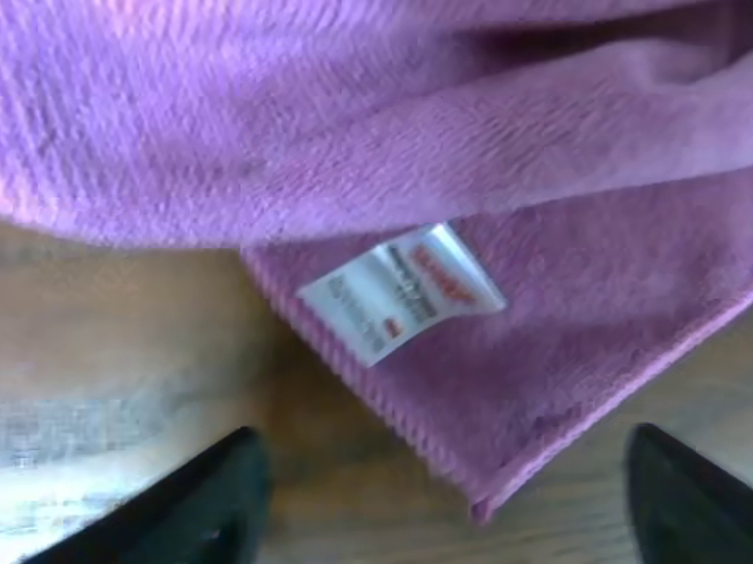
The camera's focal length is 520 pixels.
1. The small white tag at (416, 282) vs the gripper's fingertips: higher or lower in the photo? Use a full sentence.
The small white tag at (416, 282) is higher in the photo.
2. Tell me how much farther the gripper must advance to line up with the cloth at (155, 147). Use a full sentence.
Along the gripper's pointing direction, the cloth at (155, 147) lies ahead of the fingertips by 0.7 cm.
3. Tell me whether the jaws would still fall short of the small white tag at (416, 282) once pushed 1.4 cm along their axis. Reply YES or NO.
YES
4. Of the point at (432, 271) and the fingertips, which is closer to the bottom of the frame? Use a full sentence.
The fingertips are closer to the bottom edge than the point at (432, 271).
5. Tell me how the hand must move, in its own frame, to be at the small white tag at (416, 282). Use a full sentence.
In the gripper frame, the offset from the fingertips to the small white tag at (416, 282) is 0.4 cm to the left, 2.5 cm up and 2.6 cm forward.
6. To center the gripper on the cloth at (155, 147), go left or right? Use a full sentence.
The lateral correction needed for the cloth at (155, 147) is to the left.
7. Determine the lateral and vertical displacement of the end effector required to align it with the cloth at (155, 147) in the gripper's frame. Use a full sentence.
Aligning the claw with the cloth at (155, 147) in the tool frame takes 4.3 cm to the left and 5.7 cm up.
